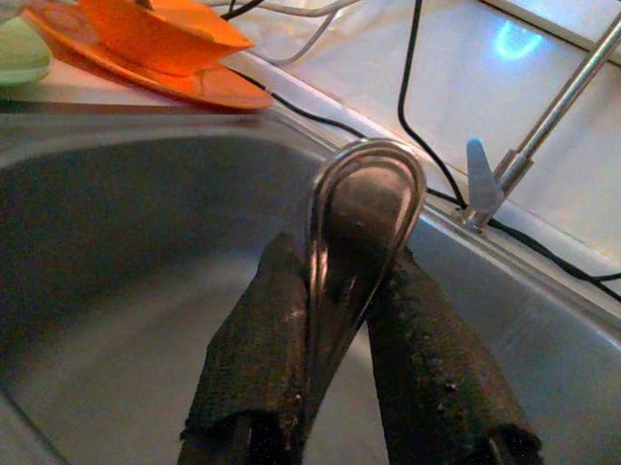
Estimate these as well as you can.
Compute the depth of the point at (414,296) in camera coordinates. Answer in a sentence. I'd say 7.2 centimetres.
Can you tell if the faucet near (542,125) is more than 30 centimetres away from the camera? Yes
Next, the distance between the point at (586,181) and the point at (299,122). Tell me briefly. Somewhere around 31.8 centimetres.
